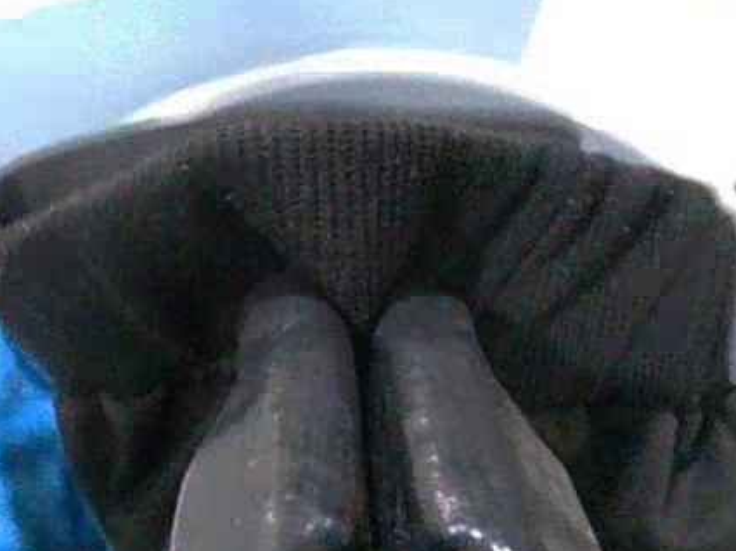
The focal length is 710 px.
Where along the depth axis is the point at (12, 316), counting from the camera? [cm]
Roughly 10.6 centimeters.
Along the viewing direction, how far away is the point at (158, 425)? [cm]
Roughly 12.1 centimeters.
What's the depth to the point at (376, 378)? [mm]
Roughly 76 millimeters.
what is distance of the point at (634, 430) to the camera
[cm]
Roughly 12.0 centimeters.
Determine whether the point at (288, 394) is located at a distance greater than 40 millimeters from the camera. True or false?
True.
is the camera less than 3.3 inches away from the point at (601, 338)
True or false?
False.
